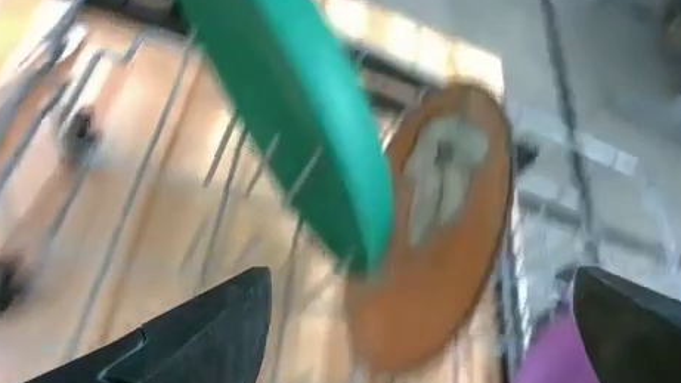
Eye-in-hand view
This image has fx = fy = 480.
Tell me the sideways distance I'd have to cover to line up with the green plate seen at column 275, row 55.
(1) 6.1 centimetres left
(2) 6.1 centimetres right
1

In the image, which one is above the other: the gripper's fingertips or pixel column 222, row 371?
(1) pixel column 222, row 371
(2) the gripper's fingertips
2

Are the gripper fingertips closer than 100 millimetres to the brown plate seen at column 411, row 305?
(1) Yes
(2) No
2

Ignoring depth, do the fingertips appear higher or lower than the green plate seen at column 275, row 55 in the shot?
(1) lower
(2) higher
1

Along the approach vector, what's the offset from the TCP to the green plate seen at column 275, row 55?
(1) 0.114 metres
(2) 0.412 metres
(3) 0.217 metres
1

